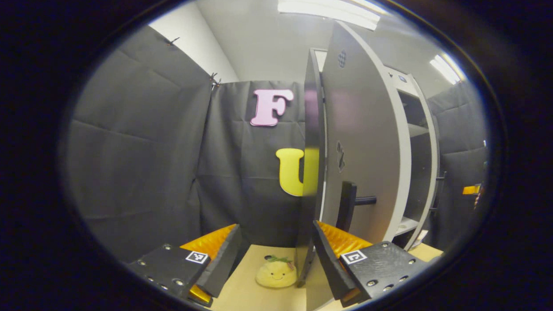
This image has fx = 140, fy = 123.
- Depth to the point at (193, 96), please. Reply in plain English.
- Looking through the camera, the point at (193, 96) is about 78.1 centimetres away.
- Length of the straight line joining the point at (263, 136) and the point at (279, 140)? Reply in plain English.
- The segment joining the point at (263, 136) and the point at (279, 140) has a length of 10.4 centimetres.
- What depth does the camera see the point at (263, 136) at? Reply in plain English.
- In camera coordinates, the point at (263, 136) has a depth of 86.7 centimetres.
- What's the camera's distance to the point at (180, 107)? Reply in plain English.
- The picture puts the point at (180, 107) at a depth of 67.5 centimetres.
- How far is it from the point at (180, 107) over to the point at (193, 96)? Reply in plain English.
- The distance of the point at (180, 107) from the point at (193, 96) is about 17.2 centimetres.
- Depth to the point at (279, 140), please. Reply in plain English.
- The point at (279, 140) sits 85.7 centimetres from the camera.
- What is the Euclidean distance between the point at (235, 196) and the point at (224, 97)? Reply in plain English.
- The distance of the point at (235, 196) from the point at (224, 97) is about 78.5 centimetres.
- distance from camera to the point at (224, 97)? Reply in plain English.
- The estimated depth of the point at (224, 97) from the camera is 90.3 centimetres.
